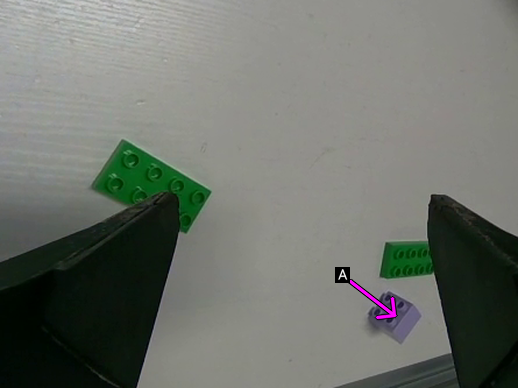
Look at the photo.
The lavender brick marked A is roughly 3.8 cm across.
